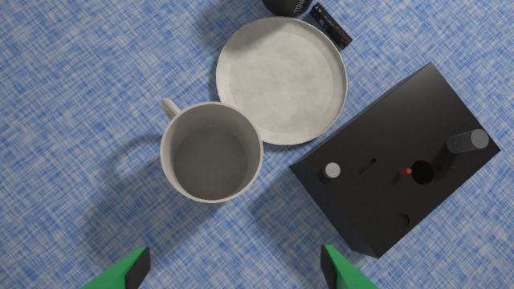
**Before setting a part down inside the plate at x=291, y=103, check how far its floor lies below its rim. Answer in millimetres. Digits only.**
9

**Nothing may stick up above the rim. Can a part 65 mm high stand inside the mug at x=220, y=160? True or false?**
true

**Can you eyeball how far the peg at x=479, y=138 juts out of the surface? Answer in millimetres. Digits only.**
39

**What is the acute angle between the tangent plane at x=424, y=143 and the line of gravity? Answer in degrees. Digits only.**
90

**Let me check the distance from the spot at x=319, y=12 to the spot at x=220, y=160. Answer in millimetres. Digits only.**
235

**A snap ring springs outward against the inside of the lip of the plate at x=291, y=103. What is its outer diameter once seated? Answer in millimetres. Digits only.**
170

